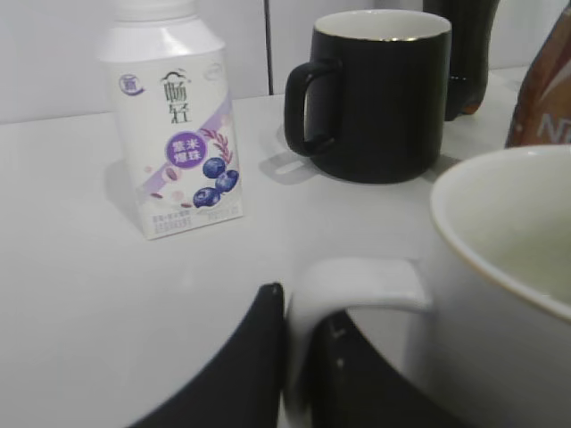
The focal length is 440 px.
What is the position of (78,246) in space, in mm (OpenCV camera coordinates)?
(-106, 25, 226)

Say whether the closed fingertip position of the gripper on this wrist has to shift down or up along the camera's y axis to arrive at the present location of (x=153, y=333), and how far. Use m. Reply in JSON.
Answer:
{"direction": "down", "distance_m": 0.023}

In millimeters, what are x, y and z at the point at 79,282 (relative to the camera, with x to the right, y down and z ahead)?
(-95, 39, 203)

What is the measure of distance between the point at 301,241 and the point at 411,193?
0.266ft

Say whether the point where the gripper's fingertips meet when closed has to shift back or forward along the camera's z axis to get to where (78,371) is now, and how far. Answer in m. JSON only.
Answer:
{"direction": "forward", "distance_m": 0.043}

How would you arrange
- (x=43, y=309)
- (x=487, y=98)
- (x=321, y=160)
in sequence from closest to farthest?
(x=43, y=309) < (x=321, y=160) < (x=487, y=98)

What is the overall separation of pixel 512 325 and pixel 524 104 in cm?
16.8

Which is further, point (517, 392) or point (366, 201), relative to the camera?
point (366, 201)

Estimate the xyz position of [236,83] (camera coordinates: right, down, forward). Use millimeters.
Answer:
(-44, -104, 398)

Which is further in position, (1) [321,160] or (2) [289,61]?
(2) [289,61]

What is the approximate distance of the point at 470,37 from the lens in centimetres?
32.0

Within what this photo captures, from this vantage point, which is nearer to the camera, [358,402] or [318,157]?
[358,402]

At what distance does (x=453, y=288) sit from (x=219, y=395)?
0.148 feet

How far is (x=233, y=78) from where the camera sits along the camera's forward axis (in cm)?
39.5

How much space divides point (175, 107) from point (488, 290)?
16.2 centimetres

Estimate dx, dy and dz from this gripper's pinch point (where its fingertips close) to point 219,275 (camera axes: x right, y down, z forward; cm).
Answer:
(-3.3, 0.4, 8.3)

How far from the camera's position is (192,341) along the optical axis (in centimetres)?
17.3

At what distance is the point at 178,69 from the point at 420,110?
138mm

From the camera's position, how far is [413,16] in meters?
0.281

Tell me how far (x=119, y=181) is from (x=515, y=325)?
0.255m

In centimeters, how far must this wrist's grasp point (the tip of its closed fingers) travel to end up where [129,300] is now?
10.1

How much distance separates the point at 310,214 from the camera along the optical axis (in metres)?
0.244

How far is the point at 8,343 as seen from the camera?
0.174m

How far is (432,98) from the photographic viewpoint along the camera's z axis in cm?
25.4

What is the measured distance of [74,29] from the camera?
346 mm

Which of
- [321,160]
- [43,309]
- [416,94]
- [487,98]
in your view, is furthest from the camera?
[487,98]

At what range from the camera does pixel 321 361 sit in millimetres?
84
